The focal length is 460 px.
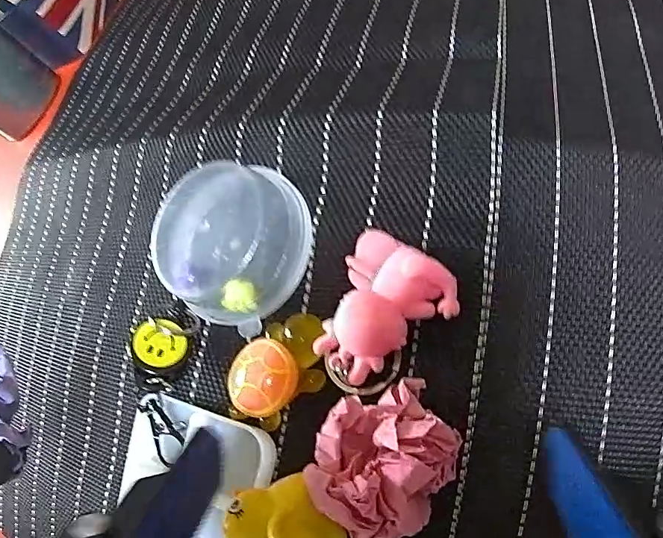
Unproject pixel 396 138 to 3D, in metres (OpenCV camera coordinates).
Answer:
(0.022, -0.047, 0.158)

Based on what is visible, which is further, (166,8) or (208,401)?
(166,8)

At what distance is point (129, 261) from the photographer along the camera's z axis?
0.648ft

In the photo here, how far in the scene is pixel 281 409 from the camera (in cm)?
14.6

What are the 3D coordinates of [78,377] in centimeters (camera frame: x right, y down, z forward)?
(-12.1, 4.8, 19.0)

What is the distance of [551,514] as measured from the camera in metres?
0.108

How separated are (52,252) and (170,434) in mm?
144

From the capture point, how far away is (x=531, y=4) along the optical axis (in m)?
0.168

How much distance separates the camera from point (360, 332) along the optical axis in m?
0.131

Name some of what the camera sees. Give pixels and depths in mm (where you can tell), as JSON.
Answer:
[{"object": "smiley keychain", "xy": [160, 343], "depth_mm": 157}, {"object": "pink pig toy", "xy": [388, 298], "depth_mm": 131}, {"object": "orange turtle", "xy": [265, 377], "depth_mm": 143}, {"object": "crumpled pink paper ball", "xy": [384, 474], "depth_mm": 103}, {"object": "clear dome lid", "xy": [231, 239]}, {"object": "yellow toy", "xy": [291, 526], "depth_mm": 110}]

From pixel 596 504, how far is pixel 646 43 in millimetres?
180

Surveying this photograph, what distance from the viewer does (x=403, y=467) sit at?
0.334ft

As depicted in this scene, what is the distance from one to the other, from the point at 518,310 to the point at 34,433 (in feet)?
0.767

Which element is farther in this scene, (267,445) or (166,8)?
(166,8)

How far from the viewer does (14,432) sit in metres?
0.125

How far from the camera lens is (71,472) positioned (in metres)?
0.175

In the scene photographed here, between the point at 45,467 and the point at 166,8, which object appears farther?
the point at 166,8

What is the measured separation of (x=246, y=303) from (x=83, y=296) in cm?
10.4
